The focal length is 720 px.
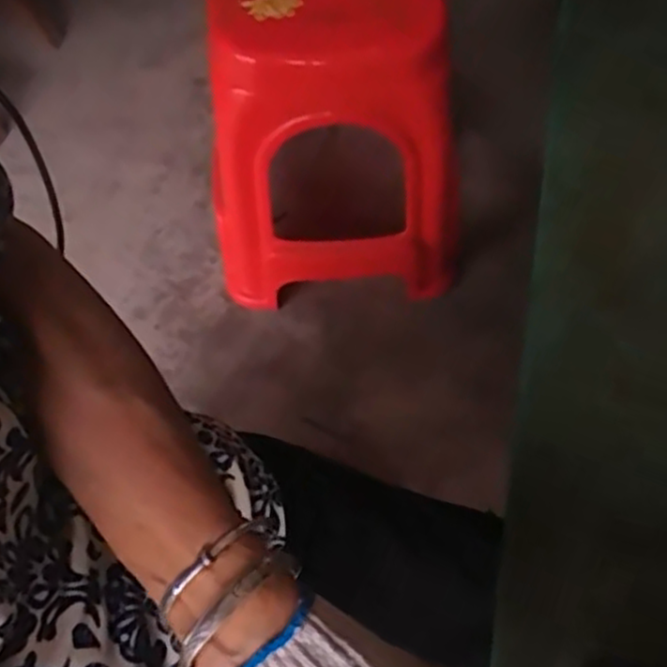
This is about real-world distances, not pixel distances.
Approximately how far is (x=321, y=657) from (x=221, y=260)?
98.8cm

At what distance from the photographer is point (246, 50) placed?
814 mm

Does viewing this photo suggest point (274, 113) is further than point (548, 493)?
Yes

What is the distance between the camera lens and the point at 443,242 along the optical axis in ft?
3.619

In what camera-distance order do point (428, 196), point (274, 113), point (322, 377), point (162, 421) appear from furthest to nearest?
point (322, 377) > point (428, 196) > point (274, 113) > point (162, 421)

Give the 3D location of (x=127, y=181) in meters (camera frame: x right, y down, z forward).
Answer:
(-0.385, -0.285, 1.364)

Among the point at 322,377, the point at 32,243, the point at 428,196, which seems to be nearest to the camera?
the point at 32,243

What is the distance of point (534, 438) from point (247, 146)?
24.25 inches

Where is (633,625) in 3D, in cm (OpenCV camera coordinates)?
(18.0, 17.5, 42.5)

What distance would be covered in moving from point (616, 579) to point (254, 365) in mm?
780

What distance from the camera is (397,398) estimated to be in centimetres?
109.0

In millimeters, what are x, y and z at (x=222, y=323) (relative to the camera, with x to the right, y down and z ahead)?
(-181, -18, 1189)

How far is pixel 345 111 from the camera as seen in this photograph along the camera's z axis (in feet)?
2.926

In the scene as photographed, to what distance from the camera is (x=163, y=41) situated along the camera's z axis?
1492 millimetres

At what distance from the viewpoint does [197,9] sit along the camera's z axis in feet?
4.872

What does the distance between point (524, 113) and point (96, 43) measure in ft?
3.069

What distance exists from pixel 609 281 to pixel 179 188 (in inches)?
40.60

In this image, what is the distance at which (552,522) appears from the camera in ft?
1.496

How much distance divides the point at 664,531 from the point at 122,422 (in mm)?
327

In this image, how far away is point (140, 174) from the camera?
137.0 centimetres

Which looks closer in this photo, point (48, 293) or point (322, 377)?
point (48, 293)

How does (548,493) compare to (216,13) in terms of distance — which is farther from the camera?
(216,13)

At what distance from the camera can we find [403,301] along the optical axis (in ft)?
3.698
